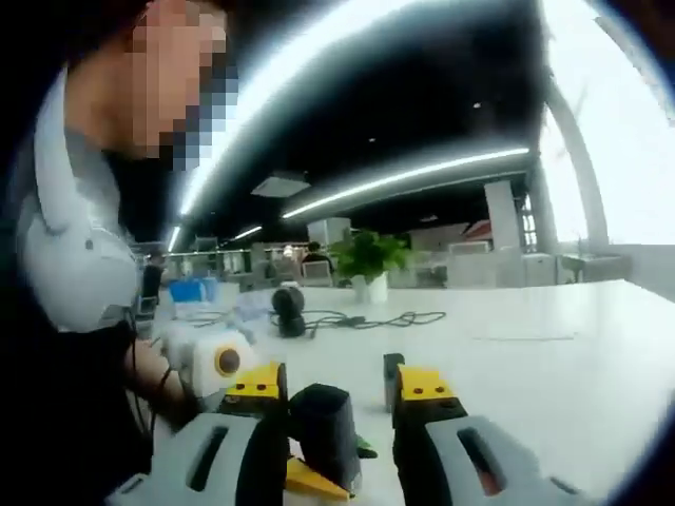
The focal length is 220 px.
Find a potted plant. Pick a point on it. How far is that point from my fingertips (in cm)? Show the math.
Where the fingertips would meet: at (366, 352), depth ≈ 12.8 cm
Potted plant: at (369, 253), depth ≈ 87.6 cm
Forward = object depth - fingertip depth = 87.6 - 12.8 = 74.8 cm
Right of the fingertips ≈ 7.4 cm
Down from the fingertips ≈ -8.5 cm
Straight-line distance = √(forward² + right² + down²) = √(74.8² + 7.4² + (-8.5)²) = 75.6 cm
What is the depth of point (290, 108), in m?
2.076
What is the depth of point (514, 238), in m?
3.663
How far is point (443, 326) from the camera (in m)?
0.534
